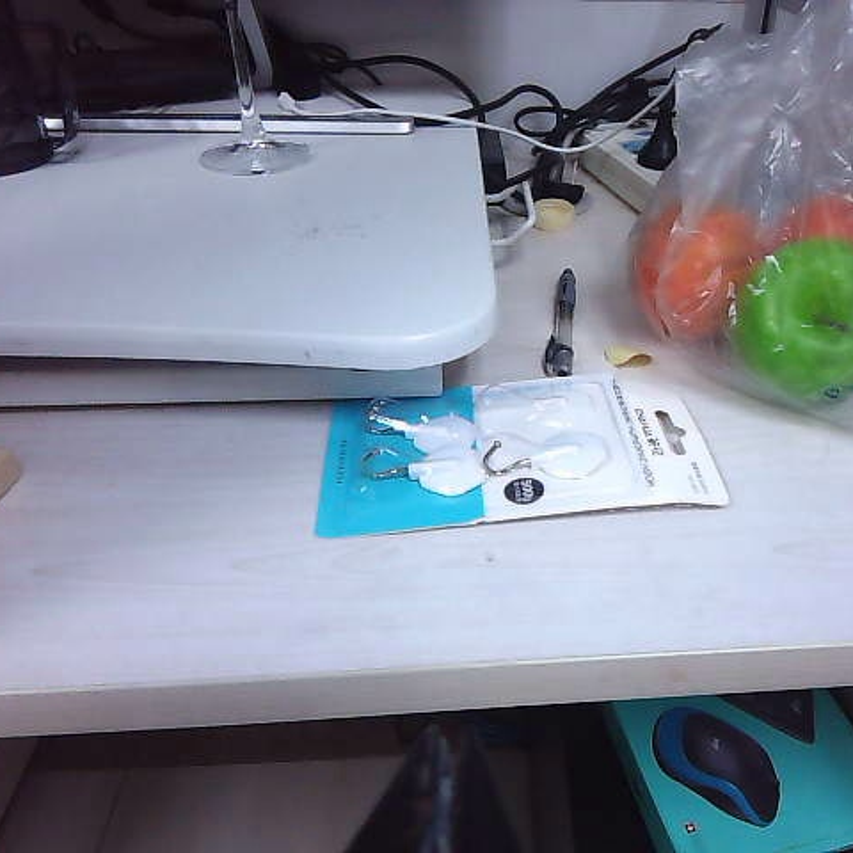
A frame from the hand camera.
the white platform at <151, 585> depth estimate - 31.0 centimeters.
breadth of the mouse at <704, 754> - 5.0 centimeters.
